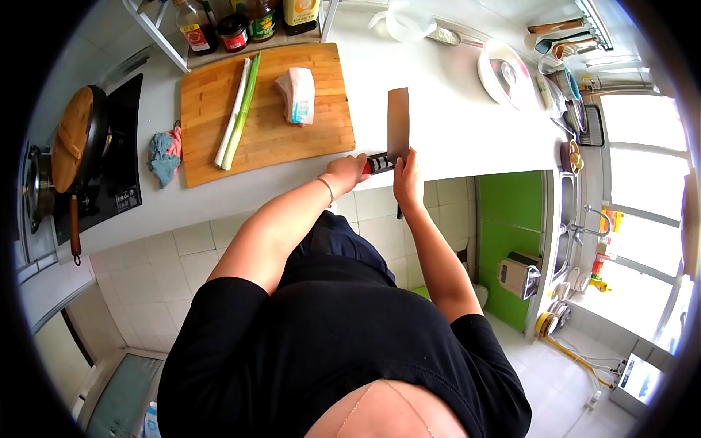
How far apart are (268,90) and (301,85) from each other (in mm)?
98

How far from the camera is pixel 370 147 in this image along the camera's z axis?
1.816ft

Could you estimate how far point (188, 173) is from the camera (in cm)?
42.0

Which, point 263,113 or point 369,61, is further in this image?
point 369,61

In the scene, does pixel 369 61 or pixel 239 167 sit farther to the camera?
pixel 369 61

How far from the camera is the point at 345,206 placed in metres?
1.335

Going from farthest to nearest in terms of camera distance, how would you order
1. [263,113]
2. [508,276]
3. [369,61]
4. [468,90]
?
[508,276] > [468,90] > [369,61] > [263,113]

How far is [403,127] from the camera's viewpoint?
0.421m

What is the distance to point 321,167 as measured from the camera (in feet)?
1.753

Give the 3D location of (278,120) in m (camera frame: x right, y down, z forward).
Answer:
(-0.185, -0.244, 0.465)

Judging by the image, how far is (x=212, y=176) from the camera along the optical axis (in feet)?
1.419

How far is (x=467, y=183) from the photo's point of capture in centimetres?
156.6

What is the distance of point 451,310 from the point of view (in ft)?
1.038

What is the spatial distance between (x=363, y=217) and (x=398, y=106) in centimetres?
98.5

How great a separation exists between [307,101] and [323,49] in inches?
7.79

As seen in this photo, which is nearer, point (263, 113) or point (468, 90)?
point (263, 113)

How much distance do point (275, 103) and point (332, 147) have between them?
180mm

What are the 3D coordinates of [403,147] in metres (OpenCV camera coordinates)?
(0.097, -0.162, 0.445)

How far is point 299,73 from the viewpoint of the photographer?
1.338 ft

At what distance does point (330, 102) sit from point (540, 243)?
130.4 centimetres

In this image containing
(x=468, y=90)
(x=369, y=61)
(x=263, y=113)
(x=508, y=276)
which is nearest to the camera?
(x=263, y=113)

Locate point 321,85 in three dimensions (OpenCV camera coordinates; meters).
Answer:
(-0.088, -0.344, 0.475)

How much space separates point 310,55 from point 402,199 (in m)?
0.443
